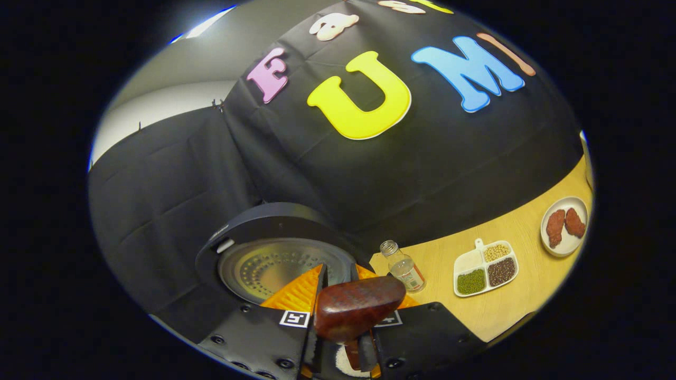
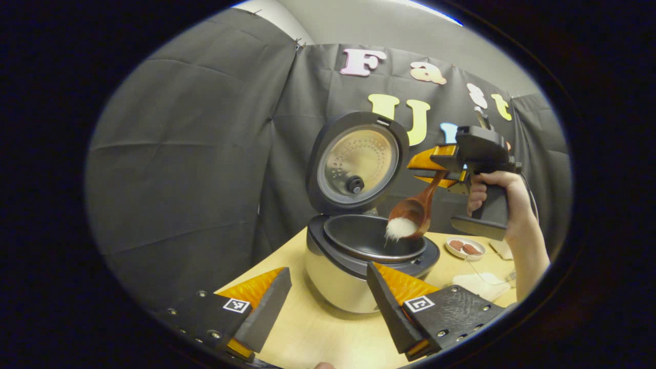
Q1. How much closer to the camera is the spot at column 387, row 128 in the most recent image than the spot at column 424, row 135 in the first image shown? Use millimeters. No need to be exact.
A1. 103 millimeters.

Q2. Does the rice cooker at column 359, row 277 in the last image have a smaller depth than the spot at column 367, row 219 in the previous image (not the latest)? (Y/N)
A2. Y.

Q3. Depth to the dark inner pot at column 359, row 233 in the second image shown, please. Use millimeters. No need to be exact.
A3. 395 millimeters.

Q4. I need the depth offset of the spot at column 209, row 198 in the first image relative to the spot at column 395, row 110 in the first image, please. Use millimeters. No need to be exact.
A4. 217 millimeters.

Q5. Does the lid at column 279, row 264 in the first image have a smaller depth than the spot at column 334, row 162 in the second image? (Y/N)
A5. Y.

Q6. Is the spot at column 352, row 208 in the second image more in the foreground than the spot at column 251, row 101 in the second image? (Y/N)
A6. Y.

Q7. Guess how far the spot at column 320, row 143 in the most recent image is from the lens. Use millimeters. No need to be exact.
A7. 287 millimeters.

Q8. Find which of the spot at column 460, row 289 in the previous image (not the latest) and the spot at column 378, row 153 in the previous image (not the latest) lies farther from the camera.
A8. The spot at column 378, row 153 in the previous image (not the latest).

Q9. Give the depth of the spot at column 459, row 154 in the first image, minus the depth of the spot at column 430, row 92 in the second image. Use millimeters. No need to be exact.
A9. -303 millimeters.

